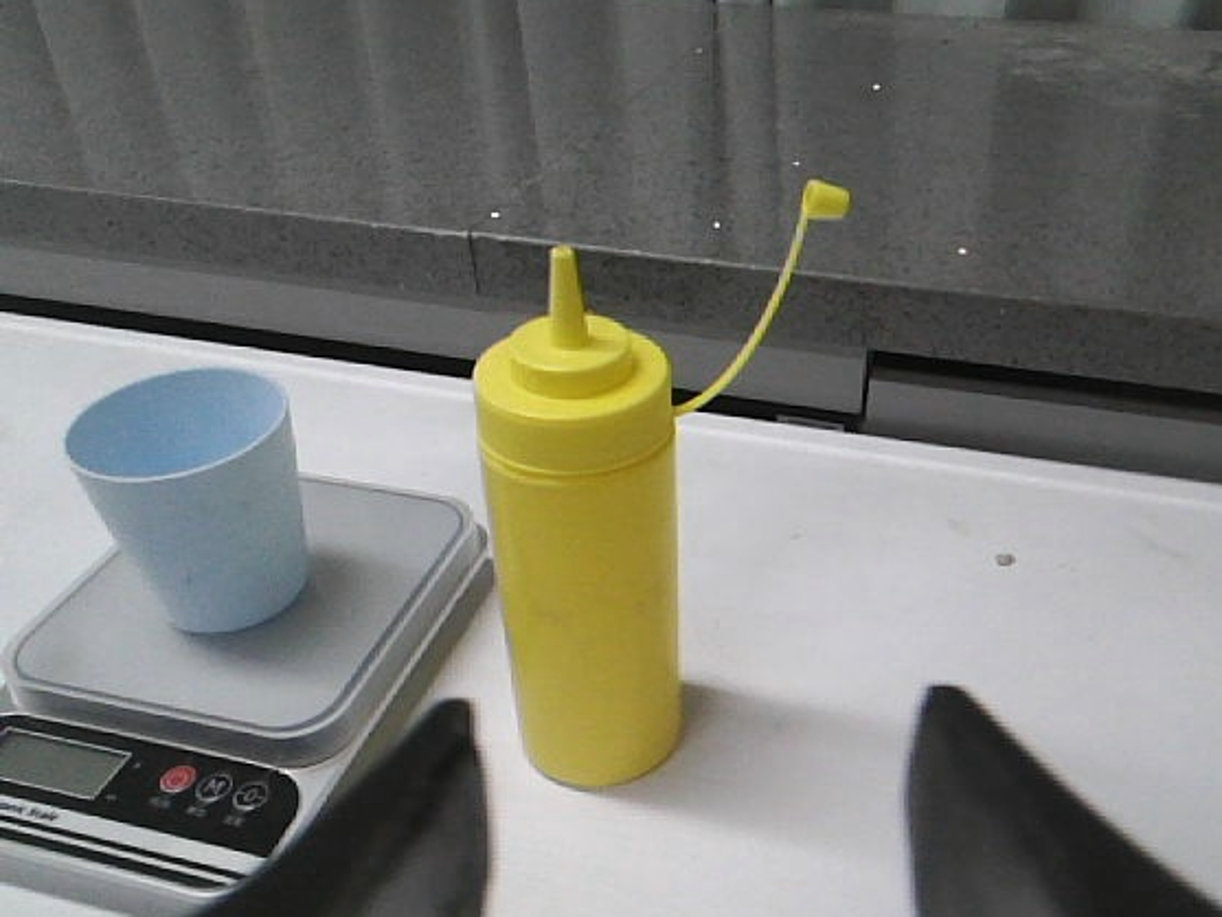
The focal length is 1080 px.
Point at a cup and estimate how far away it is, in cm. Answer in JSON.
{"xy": [154, 483], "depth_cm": 35.4}
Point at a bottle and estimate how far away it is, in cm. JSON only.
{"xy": [573, 393], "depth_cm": 31.5}
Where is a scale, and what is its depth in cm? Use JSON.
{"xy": [167, 755], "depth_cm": 38.0}
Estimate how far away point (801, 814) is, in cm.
39.3
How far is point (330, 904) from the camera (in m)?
0.075
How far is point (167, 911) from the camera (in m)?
0.350
